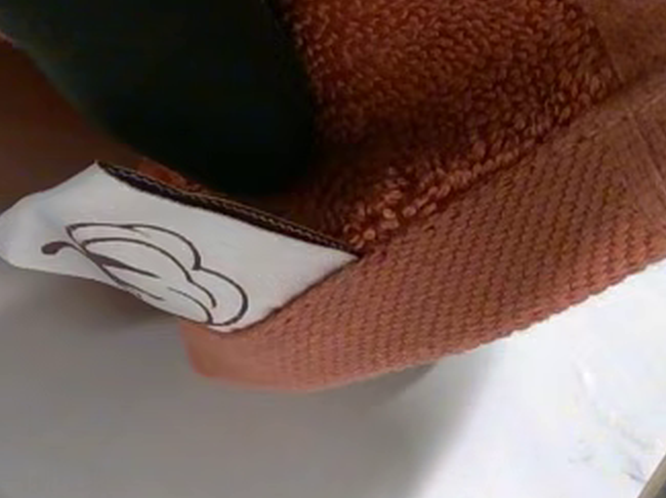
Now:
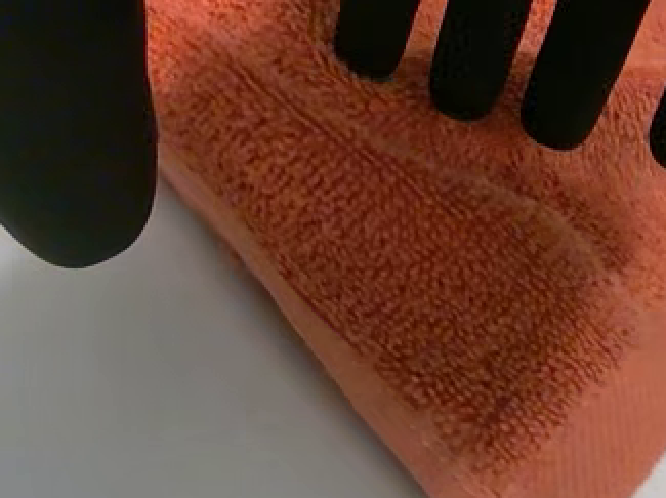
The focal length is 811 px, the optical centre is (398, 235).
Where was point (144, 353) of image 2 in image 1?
out of view
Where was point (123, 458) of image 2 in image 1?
out of view
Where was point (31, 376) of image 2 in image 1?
out of view
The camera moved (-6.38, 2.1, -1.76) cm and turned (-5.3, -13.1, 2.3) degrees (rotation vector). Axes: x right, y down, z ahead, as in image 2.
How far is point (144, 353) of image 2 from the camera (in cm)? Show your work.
Match in image 1: out of view, so can't triangulate
Depth by eye ≈ 11.9 cm
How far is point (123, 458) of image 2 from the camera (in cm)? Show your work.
Match in image 1: out of view, so can't triangulate
Depth by eye ≈ 10.9 cm
